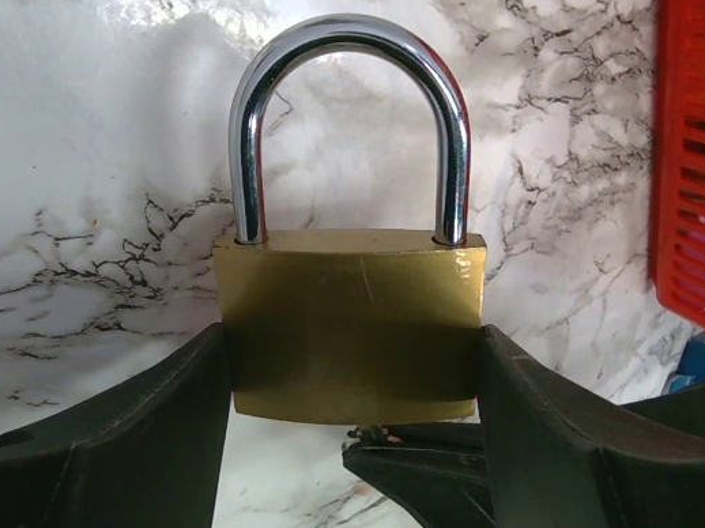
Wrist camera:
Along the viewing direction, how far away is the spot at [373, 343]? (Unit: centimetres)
13.2 centimeters
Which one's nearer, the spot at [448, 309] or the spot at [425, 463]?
the spot at [448, 309]
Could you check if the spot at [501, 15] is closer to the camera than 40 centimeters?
yes
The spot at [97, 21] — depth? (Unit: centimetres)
12.0 centimeters
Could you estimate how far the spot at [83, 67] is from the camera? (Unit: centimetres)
12.1 centimeters
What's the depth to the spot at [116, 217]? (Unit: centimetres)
13.7 centimeters
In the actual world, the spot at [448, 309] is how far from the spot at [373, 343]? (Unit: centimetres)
2.0 centimeters
